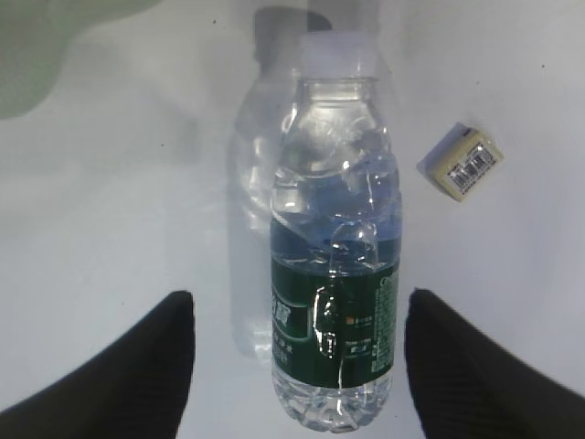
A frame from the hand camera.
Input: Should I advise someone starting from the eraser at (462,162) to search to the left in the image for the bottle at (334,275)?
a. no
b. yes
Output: b.
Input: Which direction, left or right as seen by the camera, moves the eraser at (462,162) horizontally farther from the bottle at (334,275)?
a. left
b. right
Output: b.
